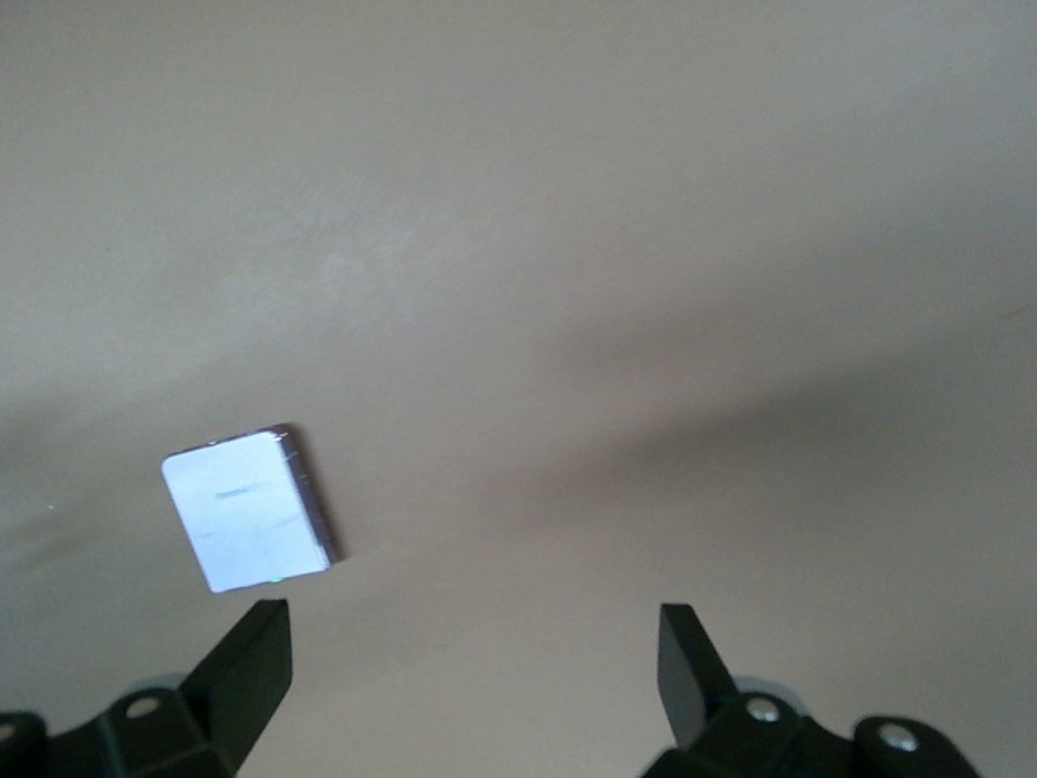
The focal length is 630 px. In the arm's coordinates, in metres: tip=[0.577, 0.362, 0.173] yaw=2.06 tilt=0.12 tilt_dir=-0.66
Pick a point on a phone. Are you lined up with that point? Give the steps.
Phone: pixel (248, 511)
Where the gripper would land: (535, 446)
Gap right in the picture ≈ -0.157 m
Gap up in the picture ≈ -0.034 m
Picture right, in the arm's axes = (cos(yaw), sin(yaw)) = (cos(2.06), sin(2.06)) = (-0.470, 0.883)
Picture up, in the arm's axes = (-sin(yaw), cos(yaw)) = (-0.883, -0.470)
Move = gap right · picture right + gap up · picture up = -0.157 · (-0.470, 0.883) + (-0.034) · (-0.883, -0.470) = (0.104, -0.123) m
Goal = tip + move = (0.577, 0.362) + (0.104, -0.123) = (0.681, 0.239) m
Length of the move = √(0.104² + (-0.123)²) = 0.161 m
Lined up (within 0.02 m)? 0.161 ≥ 0.02, so no
